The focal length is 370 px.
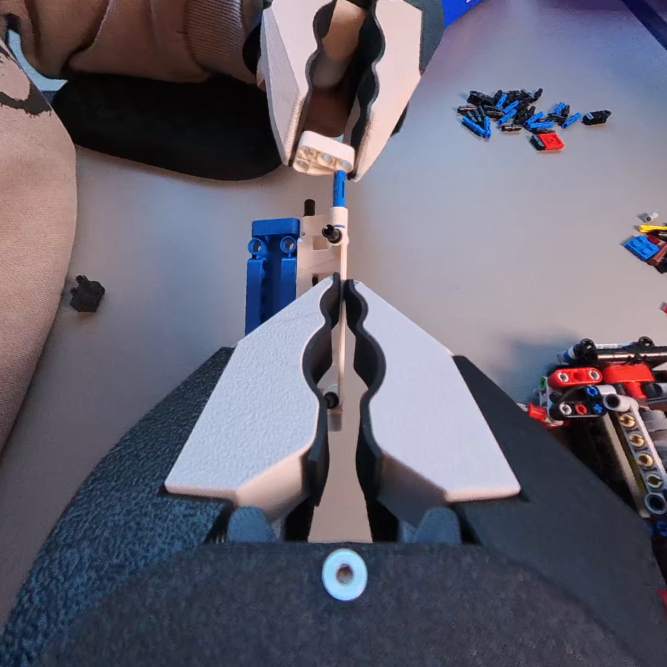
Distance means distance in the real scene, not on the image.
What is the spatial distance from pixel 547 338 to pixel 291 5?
0.697 feet

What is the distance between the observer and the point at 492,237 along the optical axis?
0.825 ft

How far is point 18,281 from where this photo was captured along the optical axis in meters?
0.19

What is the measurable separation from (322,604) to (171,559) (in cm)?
2.2

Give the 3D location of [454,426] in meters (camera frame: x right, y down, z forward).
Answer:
(0.025, 0.019, 0.075)

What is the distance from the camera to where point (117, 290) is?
0.22 meters

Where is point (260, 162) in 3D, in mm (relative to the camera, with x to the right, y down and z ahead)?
(-52, -124, 263)

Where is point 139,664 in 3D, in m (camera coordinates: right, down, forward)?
(-0.022, 0.037, 0.045)

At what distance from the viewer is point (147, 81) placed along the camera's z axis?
278 millimetres

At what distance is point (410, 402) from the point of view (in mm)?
81

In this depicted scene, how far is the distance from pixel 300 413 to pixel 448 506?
0.108 feet

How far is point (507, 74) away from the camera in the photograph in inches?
13.66

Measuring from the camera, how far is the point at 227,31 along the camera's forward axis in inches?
9.27

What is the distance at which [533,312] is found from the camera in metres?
0.22

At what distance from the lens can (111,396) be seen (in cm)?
19.5

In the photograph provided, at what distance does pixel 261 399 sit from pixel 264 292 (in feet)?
0.28
